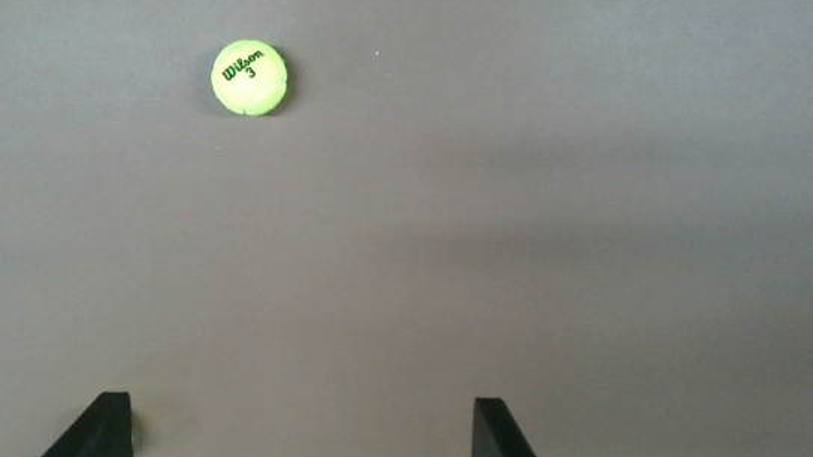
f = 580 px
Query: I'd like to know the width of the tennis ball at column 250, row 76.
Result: around 0.067 meters
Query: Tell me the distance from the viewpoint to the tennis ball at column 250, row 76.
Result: around 0.508 meters
